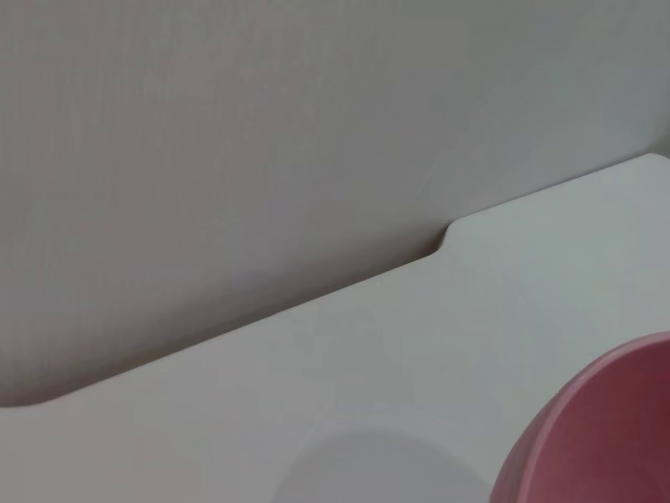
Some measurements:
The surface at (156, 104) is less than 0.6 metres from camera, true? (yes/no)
yes

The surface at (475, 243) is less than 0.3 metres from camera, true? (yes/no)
no

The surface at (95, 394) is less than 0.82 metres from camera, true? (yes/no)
yes

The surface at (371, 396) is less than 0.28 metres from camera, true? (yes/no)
no

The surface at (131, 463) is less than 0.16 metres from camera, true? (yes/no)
no

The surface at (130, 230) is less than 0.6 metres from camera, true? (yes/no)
yes

